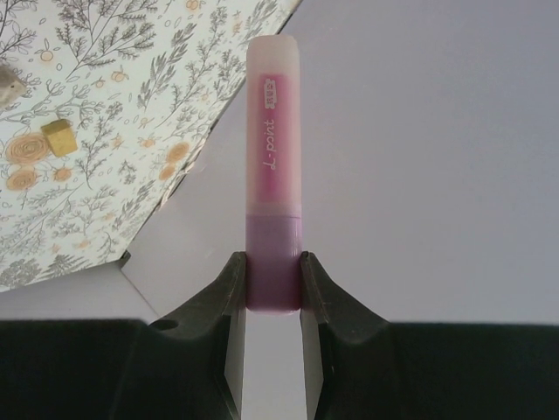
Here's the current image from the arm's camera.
Find the distance between the surface at (320, 178) and the camera.
A. 28 cm B. 49 cm
B

How far from the surface at (320, 178) is the surface at (392, 144)?
A. 11 cm B. 6 cm C. 3 cm D. 2 cm
A

Not the pixel distance, the real one: how far is the surface at (50, 227) from the surface at (456, 276)?
A. 35 cm B. 75 cm C. 51 cm D. 109 cm
C

Given 20 cm, is the surface at (456, 276) nearer the camera than that?
A. No B. Yes
A

